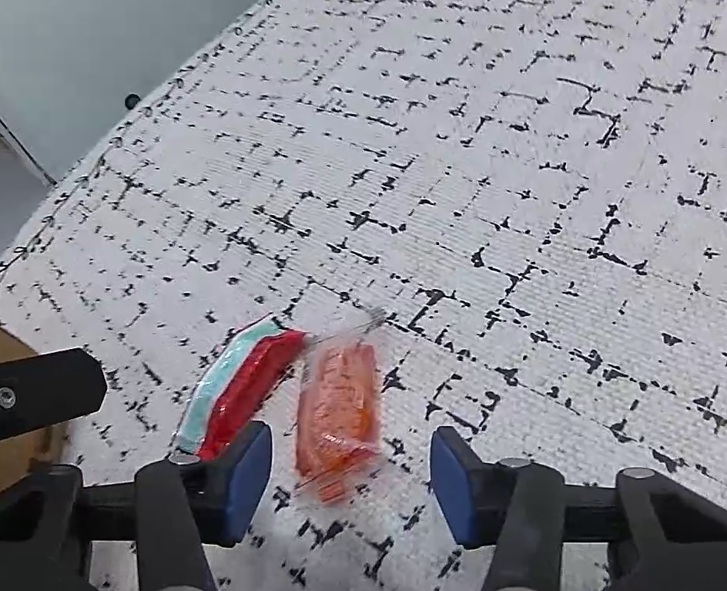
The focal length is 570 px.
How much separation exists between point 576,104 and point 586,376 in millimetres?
148

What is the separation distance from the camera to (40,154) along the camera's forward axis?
1238mm

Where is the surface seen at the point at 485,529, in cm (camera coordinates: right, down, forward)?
(2.1, 4.1, 9.2)

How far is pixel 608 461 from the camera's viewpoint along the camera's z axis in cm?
16.0

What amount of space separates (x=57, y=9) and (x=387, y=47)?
113.6cm

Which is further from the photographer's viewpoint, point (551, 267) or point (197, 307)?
point (197, 307)

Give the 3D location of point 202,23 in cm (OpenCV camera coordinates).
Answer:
(-41.9, -71.4, 134.6)

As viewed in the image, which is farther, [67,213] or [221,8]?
[221,8]

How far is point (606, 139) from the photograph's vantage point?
0.240 m

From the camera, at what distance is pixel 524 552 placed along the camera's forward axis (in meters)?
0.067

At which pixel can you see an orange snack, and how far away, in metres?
(340, 414), 0.202 metres

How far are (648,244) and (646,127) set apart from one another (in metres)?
0.071

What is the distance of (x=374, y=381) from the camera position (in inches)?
8.49

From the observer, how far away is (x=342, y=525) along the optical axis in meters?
0.183

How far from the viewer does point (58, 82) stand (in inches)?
45.61

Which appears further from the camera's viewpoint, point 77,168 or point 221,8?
point 221,8

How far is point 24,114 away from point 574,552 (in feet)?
4.603

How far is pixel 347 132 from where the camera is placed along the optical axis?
0.315m
